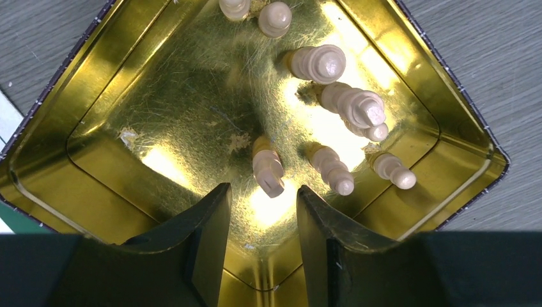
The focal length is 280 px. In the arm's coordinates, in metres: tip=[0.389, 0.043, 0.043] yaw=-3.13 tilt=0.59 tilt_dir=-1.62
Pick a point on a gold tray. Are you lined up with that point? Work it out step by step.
Gold tray: pixel (176, 86)
Spot straight below the gripper: (262, 190)
Gap right in the image: about -0.047 m
Gap up in the image: about 0.054 m
Image right, in the arm's axes = (cos(yaw), sin(yaw)) = (cos(-3.13), sin(-3.13)) = (-1.000, -0.012)
Image up, in the arm's axes = (-sin(yaw), cos(yaw)) = (0.012, -1.000)
Move = gap right * image right + gap up * image up = -0.047 * (-1.000, -0.012) + 0.054 * (0.012, -1.000) = (0.048, -0.053) m
New position = tip + move = (0.389, 0.043) + (0.048, -0.053) = (0.437, -0.010) m
Length of the move = sqrt(0.048^2 + (-0.053)^2) = 0.072 m
Lined up (within 0.02 m)? 0.072 >= 0.02, so no
